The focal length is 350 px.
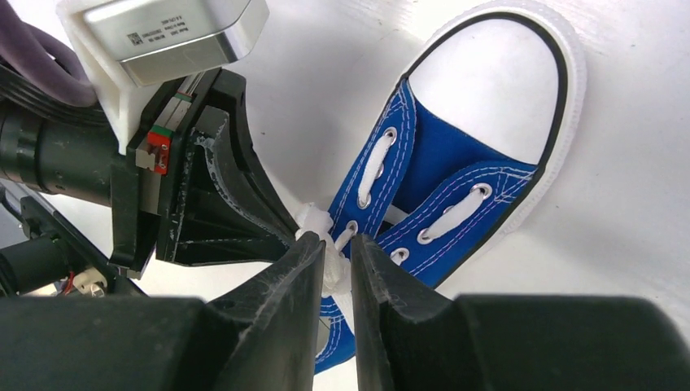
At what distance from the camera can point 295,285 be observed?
0.088 m

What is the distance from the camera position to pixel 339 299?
0.180 meters

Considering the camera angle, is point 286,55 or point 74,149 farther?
point 286,55

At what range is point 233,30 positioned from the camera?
0.098 meters

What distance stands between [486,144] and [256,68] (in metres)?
0.169

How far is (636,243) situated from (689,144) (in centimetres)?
4.9

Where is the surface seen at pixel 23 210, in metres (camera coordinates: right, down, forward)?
(-0.448, 0.023, 0.487)

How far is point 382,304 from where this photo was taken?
73mm

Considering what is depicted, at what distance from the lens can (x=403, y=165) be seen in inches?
6.35

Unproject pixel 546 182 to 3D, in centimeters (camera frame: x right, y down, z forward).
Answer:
(9.3, -0.5, 15.8)

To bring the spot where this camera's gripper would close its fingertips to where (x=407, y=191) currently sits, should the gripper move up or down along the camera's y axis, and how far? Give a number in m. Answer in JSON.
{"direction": "up", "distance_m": 0.020}

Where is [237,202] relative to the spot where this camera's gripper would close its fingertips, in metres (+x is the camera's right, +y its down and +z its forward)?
(-0.047, -0.014, 0.015)

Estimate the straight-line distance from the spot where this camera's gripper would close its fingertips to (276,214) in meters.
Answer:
0.061

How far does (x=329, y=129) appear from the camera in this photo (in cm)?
23.1

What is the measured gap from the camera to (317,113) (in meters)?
0.232

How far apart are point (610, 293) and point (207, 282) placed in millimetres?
315

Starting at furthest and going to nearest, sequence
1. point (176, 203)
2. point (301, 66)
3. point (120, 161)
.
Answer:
point (301, 66), point (176, 203), point (120, 161)

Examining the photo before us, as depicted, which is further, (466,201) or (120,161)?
(466,201)

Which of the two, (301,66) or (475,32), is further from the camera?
(301,66)

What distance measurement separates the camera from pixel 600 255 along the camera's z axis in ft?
0.574

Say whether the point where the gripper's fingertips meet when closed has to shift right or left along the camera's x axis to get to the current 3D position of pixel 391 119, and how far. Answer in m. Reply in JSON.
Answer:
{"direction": "right", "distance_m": 0.026}

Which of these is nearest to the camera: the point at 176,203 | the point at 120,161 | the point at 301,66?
the point at 120,161

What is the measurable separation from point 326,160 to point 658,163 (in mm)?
173

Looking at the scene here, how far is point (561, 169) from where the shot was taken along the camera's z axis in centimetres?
17.4

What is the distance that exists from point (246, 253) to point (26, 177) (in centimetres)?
10.6

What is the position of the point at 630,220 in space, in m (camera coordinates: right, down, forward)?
(0.137, 0.012, 0.165)
